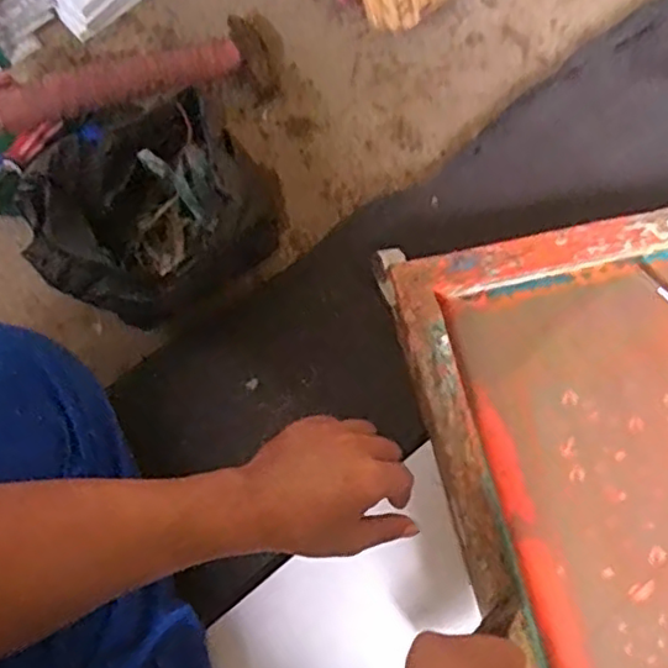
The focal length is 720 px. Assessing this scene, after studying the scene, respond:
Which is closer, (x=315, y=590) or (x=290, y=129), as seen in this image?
(x=315, y=590)

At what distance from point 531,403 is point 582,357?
0.062 meters

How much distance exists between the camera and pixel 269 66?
28.85 inches

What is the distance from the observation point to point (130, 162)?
1.936 ft

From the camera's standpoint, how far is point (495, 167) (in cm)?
70.2

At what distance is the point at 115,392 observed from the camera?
0.605m

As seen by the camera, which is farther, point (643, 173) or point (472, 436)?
point (643, 173)

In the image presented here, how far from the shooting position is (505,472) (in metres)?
0.632

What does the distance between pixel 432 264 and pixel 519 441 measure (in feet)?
0.571

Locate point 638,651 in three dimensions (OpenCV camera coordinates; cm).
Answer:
(24.9, 25.9, 58.7)

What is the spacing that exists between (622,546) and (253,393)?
339mm

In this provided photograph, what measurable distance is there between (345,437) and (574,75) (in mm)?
460

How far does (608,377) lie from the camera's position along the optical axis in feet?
2.135

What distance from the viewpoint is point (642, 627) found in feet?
1.947

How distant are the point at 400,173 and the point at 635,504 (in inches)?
14.62

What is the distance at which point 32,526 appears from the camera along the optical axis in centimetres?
39.6

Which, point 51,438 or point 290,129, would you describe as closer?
point 51,438

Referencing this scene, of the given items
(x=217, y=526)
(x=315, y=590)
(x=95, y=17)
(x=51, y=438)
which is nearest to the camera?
(x=217, y=526)

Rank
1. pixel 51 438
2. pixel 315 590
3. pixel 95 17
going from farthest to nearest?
1. pixel 95 17
2. pixel 315 590
3. pixel 51 438

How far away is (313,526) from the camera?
18.56 inches

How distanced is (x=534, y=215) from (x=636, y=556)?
0.322 m

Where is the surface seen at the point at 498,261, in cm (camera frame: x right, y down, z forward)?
(14.1, -6.2, 62.9)

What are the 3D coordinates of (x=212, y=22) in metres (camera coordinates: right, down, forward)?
(-0.127, -0.325, 0.767)
